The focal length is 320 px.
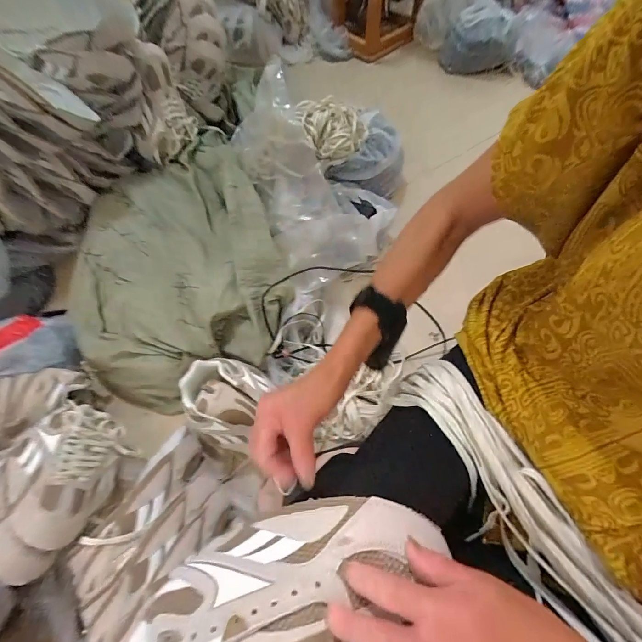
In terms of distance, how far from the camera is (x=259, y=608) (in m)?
0.211

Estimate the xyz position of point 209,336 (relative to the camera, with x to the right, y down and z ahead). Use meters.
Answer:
(-0.227, 0.032, 0.655)

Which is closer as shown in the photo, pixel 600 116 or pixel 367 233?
pixel 600 116

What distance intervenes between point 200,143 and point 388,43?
3.157ft

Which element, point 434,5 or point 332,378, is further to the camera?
point 434,5

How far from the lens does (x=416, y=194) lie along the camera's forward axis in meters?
0.951

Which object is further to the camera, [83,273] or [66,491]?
[83,273]

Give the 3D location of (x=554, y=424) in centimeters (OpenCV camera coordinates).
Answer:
(18.2, 8.1, 25.2)

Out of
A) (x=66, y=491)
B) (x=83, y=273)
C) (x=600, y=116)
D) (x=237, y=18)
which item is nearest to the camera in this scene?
(x=600, y=116)

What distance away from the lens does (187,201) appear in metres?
0.806

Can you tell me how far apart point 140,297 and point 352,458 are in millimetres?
567

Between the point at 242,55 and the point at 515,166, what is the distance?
49.25 inches

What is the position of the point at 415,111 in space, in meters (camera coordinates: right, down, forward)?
(0.272, -0.604, 0.932)

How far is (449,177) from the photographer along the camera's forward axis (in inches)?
39.05

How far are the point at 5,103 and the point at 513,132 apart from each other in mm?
843

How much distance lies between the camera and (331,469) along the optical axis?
53.3cm

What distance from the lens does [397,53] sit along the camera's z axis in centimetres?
133.6

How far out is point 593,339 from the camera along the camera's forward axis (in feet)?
0.655

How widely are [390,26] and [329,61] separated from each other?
10.58 inches

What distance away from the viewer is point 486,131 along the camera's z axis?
3.372 ft

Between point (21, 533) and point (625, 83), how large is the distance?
29.47 inches

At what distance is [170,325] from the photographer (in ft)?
2.224

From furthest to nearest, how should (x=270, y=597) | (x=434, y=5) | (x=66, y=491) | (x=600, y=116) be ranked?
(x=434, y=5) > (x=66, y=491) > (x=270, y=597) > (x=600, y=116)
